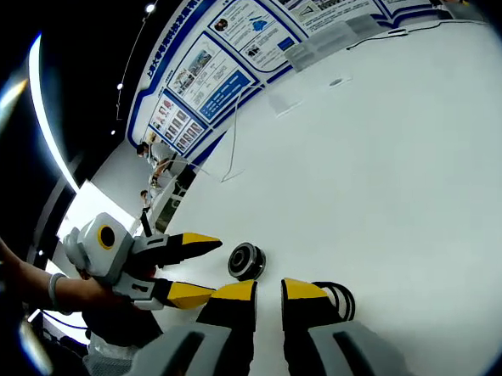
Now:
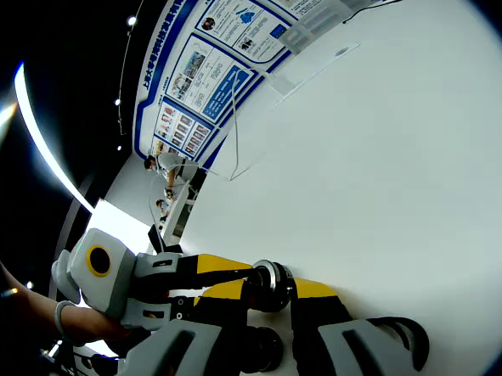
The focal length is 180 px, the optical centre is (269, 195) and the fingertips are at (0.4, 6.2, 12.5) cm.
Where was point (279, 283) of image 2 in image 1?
[254, 263]
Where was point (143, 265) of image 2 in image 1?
[139, 244]
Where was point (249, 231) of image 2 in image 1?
[235, 225]
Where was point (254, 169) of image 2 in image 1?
[246, 174]
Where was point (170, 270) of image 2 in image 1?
[161, 245]
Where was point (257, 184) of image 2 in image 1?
[246, 188]
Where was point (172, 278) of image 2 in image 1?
[160, 253]
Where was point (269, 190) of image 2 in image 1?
[256, 194]
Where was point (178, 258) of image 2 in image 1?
[168, 237]
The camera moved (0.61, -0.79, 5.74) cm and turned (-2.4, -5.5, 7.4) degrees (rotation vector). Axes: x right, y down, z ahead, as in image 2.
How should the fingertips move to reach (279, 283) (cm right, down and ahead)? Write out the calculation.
In image 1: (254, 263)
Lens distortion: too large to triangulate
Depth by eye ≈ 11.3 cm
Right of the camera ≈ 0.7 cm
Down from the camera ≈ 6.0 cm
Offset = (right, down, depth) - fingertips = (0.7, 6.0, 11.3) - (0.4, 6.2, 12.5) = (0.3, -0.2, -1.2) cm
Between the fingers? yes
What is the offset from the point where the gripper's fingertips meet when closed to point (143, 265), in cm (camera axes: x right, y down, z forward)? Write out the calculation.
In image 1: (139, 244)
Lens distortion: too large to triangulate
Depth by eye ≈ 13.6 cm
Right of the camera ≈ -12.3 cm
Down from the camera ≈ 6.8 cm
Offset = (right, down, depth) - fingertips = (-12.3, 6.8, 13.6) - (0.4, 6.2, 12.5) = (-12.7, 0.6, 1.1) cm
Between the fingers? no
